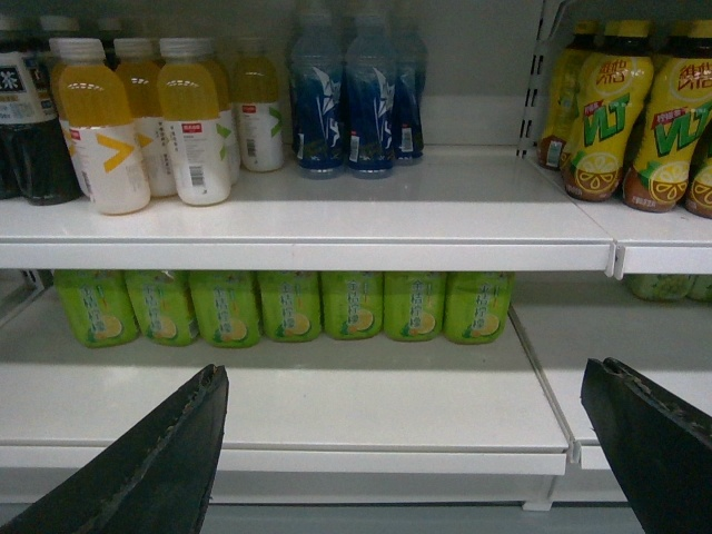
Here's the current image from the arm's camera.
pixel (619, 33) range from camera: 49.8 cm
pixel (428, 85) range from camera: 70.2 cm
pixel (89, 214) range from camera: 52.7 cm
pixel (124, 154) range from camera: 49.3 cm
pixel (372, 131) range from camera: 61.6 cm
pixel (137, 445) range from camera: 7.2 cm
